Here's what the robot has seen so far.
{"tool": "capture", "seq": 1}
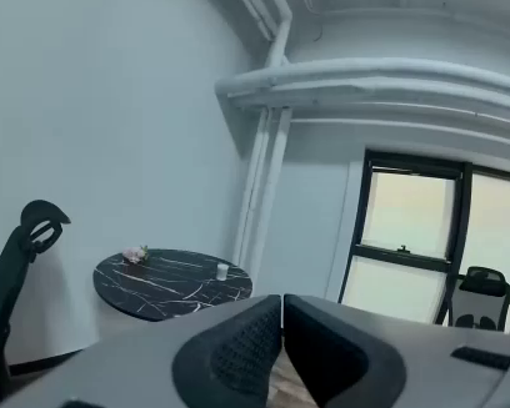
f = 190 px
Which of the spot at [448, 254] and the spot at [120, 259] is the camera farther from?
The farther one is the spot at [448, 254].
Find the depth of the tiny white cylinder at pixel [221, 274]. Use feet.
The depth is 3 ft.
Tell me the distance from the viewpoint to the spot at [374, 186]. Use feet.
It's about 5 ft away.
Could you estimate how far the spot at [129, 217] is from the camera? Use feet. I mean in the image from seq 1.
4 ft, roughly.
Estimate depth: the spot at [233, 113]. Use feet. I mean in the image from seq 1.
I'd estimate 6 ft.
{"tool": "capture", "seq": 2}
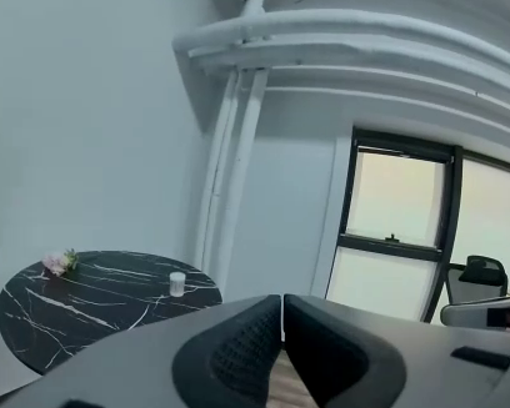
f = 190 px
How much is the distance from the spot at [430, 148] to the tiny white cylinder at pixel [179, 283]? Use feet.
Best guess: 6 ft.
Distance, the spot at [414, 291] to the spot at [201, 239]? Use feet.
The distance is about 6 ft.
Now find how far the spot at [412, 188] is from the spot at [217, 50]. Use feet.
Roughly 6 ft in a straight line.
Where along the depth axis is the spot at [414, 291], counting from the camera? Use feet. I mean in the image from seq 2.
Roughly 4 ft.
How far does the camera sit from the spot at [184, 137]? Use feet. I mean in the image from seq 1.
Maybe 4 ft.
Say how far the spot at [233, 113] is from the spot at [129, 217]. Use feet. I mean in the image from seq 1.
I'd say 4 ft.
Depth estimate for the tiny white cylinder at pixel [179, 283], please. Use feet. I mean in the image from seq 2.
2 ft from the camera.
